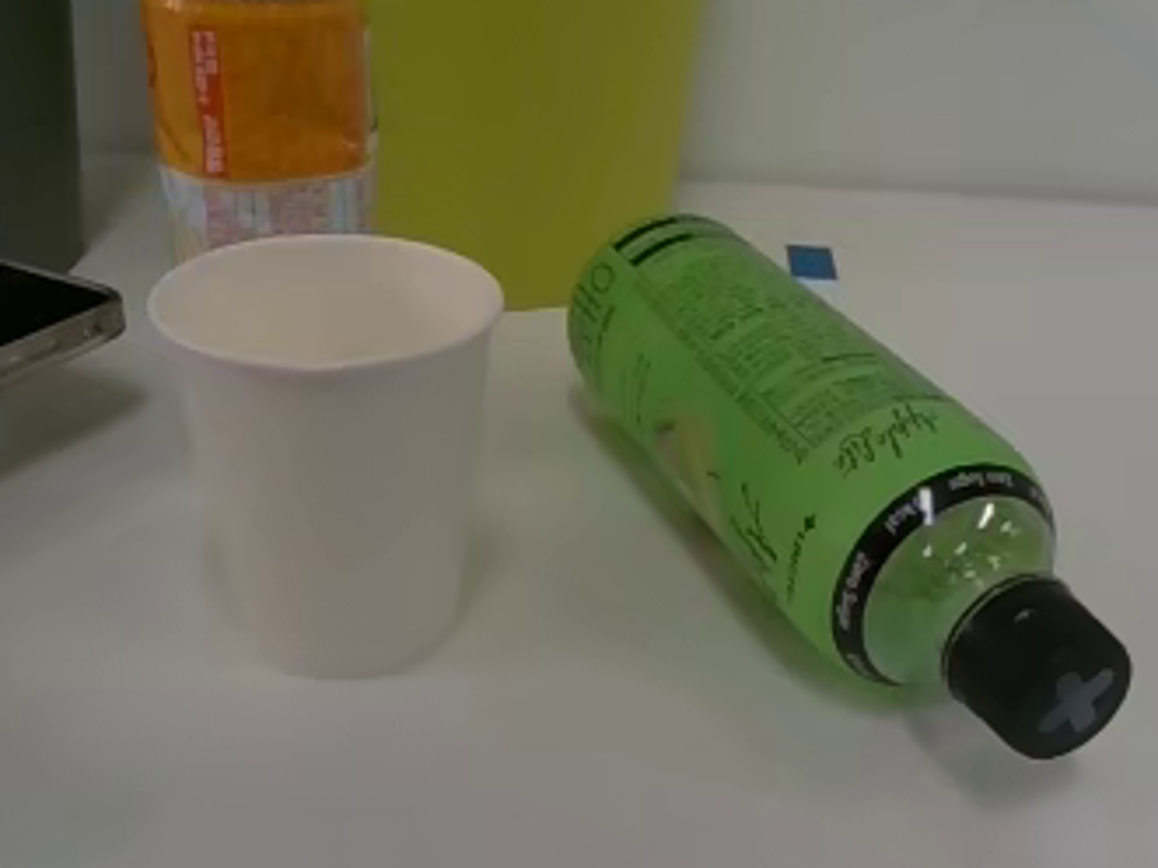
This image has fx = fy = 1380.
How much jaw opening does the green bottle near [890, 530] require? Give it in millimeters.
Something like 58 millimeters.
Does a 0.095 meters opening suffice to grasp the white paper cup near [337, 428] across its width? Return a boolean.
true
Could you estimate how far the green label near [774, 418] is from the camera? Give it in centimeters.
Looks like 31.5 centimeters.
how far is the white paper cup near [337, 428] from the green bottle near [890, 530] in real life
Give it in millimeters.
Best guess: 113 millimeters.
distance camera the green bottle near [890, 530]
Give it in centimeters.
The green bottle near [890, 530] sits about 28.3 centimeters away.
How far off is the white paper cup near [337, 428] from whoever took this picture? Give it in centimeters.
26.6 centimeters, roughly.
